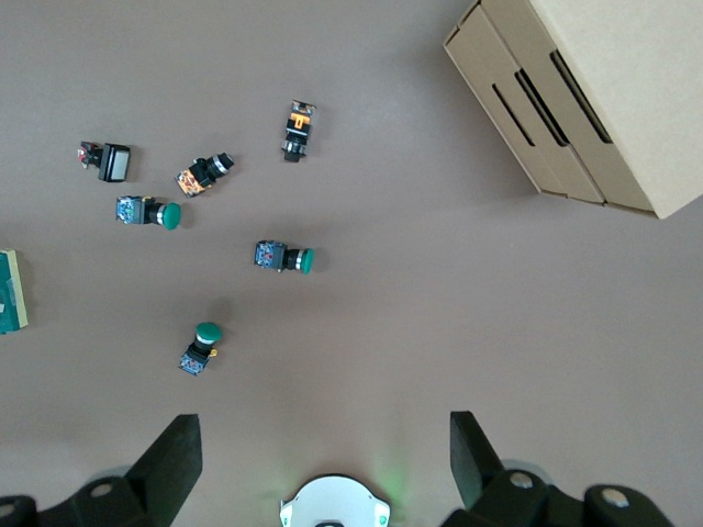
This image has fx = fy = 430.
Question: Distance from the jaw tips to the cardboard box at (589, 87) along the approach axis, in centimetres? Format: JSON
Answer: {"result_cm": 18.1}

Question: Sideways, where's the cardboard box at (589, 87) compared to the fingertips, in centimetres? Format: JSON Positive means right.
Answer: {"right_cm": 19.4}

